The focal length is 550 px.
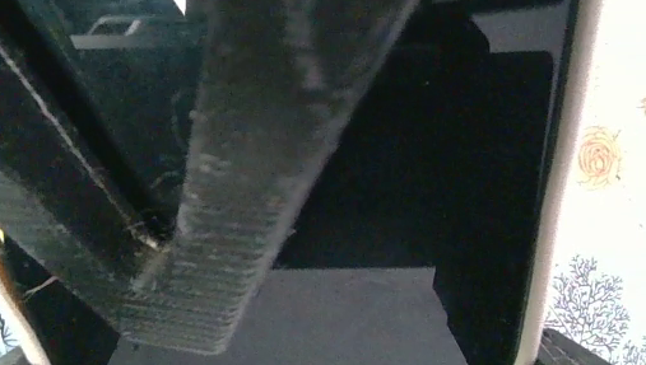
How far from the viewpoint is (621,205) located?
0.775ft

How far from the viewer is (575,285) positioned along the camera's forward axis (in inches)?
9.10

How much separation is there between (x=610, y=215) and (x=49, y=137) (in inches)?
9.20

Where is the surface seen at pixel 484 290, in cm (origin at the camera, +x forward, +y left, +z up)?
(8.7, -2.5, -1.7)

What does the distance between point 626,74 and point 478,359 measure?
7.40 inches

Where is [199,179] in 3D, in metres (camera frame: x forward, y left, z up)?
(0.045, 0.010, 0.000)

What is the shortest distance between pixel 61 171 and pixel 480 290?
0.063 metres

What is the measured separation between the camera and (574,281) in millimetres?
231

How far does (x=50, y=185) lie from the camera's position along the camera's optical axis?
0.174 feet

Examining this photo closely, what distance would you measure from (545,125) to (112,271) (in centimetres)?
5.3

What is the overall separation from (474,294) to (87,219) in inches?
2.35

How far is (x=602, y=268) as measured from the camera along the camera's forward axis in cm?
23.5

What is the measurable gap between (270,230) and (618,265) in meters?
0.228

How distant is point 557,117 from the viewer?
66mm

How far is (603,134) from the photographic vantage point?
23.3 centimetres

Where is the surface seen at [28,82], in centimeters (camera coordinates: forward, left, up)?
(5.2, 2.9, 1.0)

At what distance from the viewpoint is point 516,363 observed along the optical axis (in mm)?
88

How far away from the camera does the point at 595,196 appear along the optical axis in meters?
0.233
